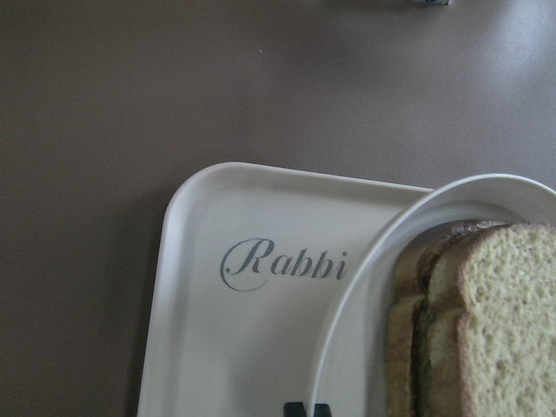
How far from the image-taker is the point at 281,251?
0.21 m

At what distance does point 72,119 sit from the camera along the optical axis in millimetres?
200

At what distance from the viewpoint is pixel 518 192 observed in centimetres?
20.0

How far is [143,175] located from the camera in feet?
0.67

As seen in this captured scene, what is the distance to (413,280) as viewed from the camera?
0.17 m

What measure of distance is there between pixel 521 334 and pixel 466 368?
3.0 cm

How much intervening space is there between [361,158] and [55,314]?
0.17 meters

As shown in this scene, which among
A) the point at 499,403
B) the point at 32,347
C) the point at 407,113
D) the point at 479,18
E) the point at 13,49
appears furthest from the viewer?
the point at 479,18

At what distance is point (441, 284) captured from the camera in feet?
0.52

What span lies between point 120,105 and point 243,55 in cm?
7.3

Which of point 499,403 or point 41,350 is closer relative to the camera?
point 499,403

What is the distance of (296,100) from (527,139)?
0.511 ft

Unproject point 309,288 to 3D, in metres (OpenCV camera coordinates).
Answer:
(0.016, 0.041, 0.210)

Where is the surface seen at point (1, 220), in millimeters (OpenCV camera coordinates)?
(-127, 4, 185)

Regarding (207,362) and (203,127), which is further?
(203,127)

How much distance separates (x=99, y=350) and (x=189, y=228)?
6.9cm

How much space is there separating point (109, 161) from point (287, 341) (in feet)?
0.41

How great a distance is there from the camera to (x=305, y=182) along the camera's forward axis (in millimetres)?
216

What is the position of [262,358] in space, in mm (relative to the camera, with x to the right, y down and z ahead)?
(-8, 72, 198)

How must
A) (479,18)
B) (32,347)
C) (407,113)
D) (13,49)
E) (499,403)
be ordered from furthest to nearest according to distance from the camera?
(479,18)
(407,113)
(13,49)
(32,347)
(499,403)

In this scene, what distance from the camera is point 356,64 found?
0.795 ft

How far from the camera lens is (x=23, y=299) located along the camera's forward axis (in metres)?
0.18

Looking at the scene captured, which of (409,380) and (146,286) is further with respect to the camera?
(146,286)
